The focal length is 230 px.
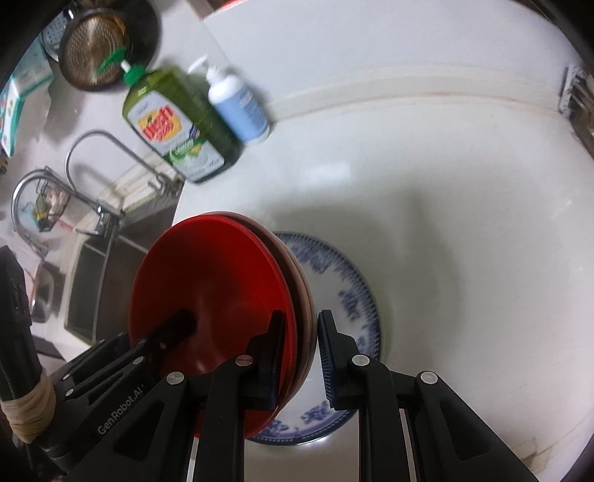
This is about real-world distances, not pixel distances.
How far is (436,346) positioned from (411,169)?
0.634 ft

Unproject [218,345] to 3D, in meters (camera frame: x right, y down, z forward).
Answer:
(-0.062, 0.068, 0.157)

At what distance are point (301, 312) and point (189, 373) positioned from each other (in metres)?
0.110

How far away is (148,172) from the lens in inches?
17.00

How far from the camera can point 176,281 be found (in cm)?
15.2

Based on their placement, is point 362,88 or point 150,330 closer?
point 150,330

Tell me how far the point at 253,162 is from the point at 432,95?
32.5 centimetres

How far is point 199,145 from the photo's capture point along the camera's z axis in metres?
0.279

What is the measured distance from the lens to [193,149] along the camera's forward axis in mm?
280

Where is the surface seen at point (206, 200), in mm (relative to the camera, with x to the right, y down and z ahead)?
(-146, -87, 330)

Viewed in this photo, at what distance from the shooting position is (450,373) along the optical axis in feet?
0.481

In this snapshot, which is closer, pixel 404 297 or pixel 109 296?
pixel 404 297

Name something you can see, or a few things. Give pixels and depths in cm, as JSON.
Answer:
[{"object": "red bowls", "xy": [207, 293], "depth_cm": 16.2}]

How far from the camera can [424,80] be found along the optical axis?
0.245 meters

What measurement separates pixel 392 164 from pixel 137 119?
0.337 meters

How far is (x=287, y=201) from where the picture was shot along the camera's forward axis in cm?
27.3

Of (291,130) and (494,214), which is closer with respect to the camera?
(494,214)

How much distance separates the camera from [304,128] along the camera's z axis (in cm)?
31.9
